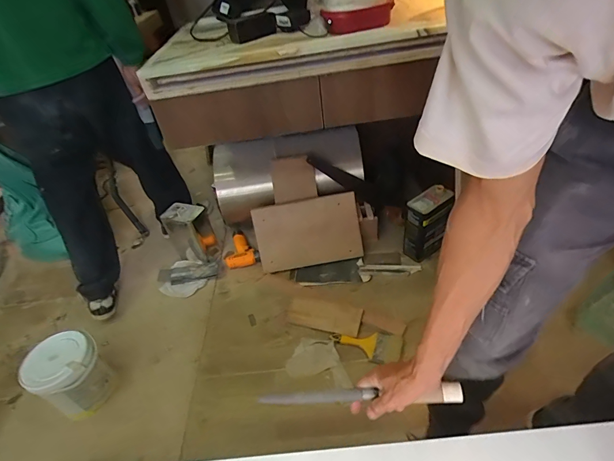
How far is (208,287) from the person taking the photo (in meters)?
1.392

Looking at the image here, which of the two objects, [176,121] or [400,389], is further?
[176,121]

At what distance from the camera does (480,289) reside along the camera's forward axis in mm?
438

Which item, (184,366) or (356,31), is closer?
(356,31)

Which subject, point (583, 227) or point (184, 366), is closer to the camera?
point (583, 227)

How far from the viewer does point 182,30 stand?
1127mm

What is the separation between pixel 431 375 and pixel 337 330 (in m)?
0.701

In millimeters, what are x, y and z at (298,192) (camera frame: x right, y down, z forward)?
(-38, -163, 1507)

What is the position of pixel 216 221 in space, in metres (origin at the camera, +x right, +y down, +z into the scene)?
(-0.439, -0.043, 1.692)

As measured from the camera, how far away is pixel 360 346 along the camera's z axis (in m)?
1.123

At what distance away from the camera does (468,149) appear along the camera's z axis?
0.334 metres

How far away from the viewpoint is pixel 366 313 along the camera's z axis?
3.921ft

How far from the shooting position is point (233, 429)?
3.196 ft

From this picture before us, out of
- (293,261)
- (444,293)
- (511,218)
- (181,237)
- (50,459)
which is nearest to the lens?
(511,218)

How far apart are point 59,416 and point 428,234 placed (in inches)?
52.29

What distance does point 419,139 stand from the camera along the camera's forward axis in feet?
1.191

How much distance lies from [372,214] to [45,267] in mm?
1404

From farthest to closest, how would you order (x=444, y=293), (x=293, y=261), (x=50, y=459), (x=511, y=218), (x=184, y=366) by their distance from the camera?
(x=293, y=261) → (x=184, y=366) → (x=50, y=459) → (x=444, y=293) → (x=511, y=218)

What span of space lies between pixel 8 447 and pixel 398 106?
1.404m

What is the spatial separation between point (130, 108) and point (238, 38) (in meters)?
0.428

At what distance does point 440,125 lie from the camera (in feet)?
1.112

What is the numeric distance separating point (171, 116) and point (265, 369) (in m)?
0.795

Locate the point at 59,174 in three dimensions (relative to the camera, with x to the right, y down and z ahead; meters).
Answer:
(-0.757, -0.170, 1.070)
